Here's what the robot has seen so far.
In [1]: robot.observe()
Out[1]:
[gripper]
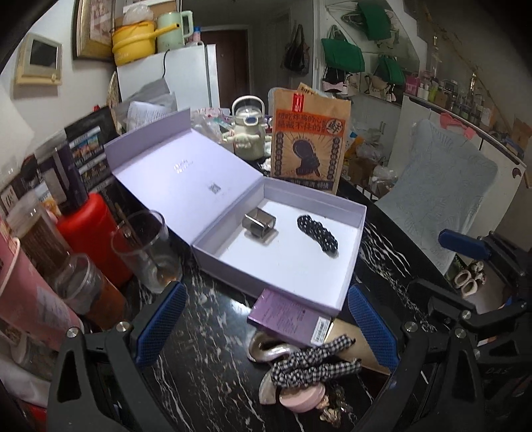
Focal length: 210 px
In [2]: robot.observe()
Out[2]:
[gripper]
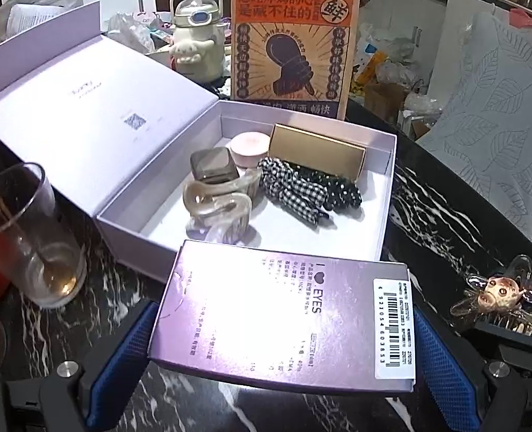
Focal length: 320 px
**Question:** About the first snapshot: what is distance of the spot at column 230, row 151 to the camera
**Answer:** Around 47.1 cm.

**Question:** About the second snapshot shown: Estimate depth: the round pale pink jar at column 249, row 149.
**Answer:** Around 35.3 cm.

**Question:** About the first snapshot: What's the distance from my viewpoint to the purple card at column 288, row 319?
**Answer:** Somewhere near 21.2 cm.

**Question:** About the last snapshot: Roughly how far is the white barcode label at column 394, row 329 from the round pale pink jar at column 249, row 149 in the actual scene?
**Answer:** Estimated: 28.8 cm.

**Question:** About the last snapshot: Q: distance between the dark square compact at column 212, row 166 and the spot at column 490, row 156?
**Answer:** It comes to 75.1 cm.

